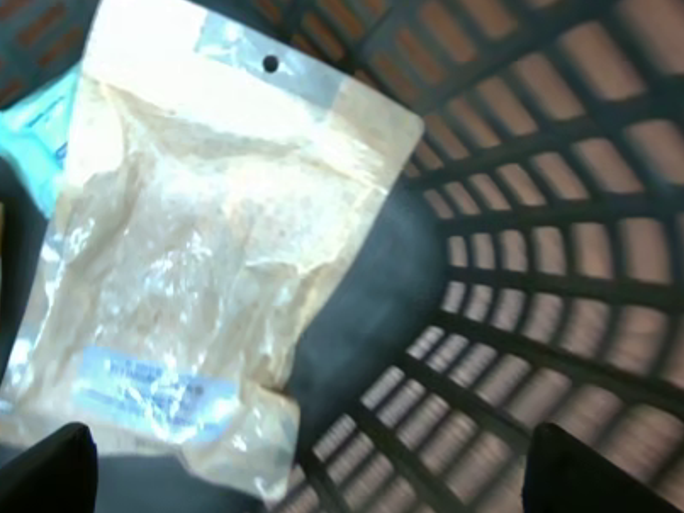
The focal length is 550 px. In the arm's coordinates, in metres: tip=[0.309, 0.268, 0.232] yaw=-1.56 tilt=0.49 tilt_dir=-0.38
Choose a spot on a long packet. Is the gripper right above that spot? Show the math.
Long packet: at (238, 150)
Where the gripper would land: (228, 326)
Offset right in the image ≈ 0.004 m
Offset up in the image ≈ 0.085 m
Image right, in the arm's axes = (cos(yaw), sin(yaw)) = (cos(-1.56), sin(-1.56)) = (0.011, -1.000)
Image up, in the arm's axes = (-sin(yaw), cos(yaw)) = (1.000, 0.011)
Move = offset right × image right + offset up × image up = 0.004 × (0.011, -1.000) + 0.085 × (1.000, 0.011) = (0.085, -0.003) m
Goal = tip + move = (0.309, 0.268) + (0.085, -0.003) = (0.394, 0.265) m
Distance to move = √(0.085² + (-0.003)²) = 0.085 m
Lined up (within 0.02 m)? 0.085 ≥ 0.02, so no
